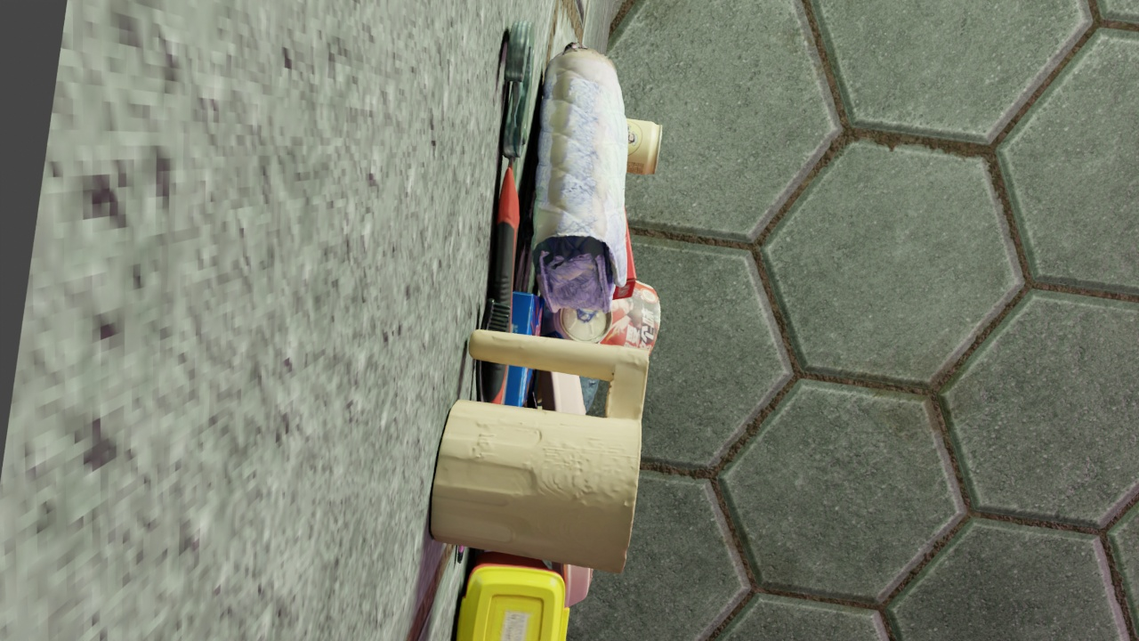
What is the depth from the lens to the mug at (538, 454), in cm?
45.4
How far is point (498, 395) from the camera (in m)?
0.520
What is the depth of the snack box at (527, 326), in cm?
66.5
